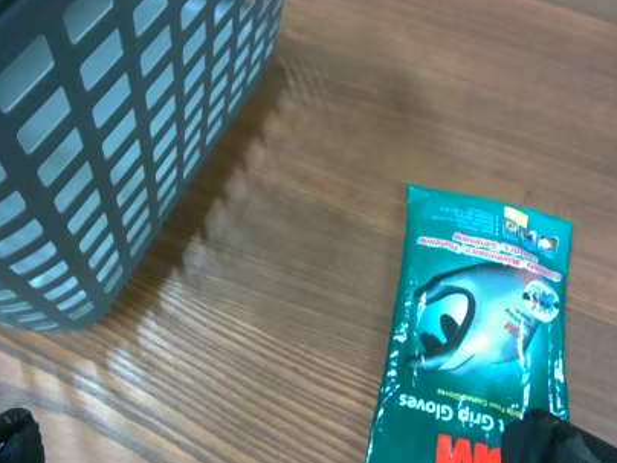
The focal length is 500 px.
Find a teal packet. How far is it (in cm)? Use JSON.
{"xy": [474, 367], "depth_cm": 35.3}
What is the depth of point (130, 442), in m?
0.333
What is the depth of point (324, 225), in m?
0.417
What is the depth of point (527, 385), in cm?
34.9
